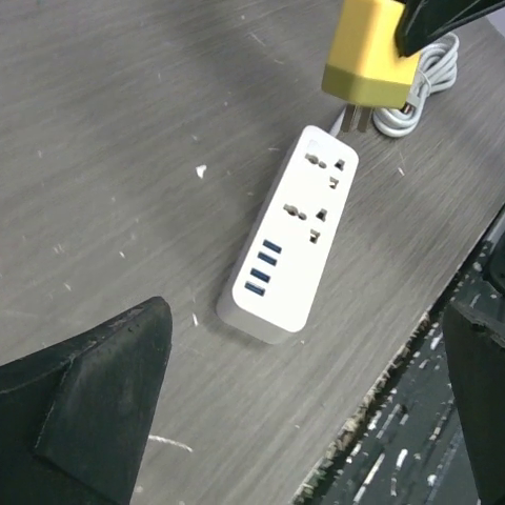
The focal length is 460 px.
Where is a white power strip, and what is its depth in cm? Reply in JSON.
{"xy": [265, 302], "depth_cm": 26.4}
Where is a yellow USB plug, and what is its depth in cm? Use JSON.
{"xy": [370, 74], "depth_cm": 19.8}
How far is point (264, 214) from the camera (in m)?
0.296
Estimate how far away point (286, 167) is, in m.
0.313
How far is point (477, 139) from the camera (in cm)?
49.0
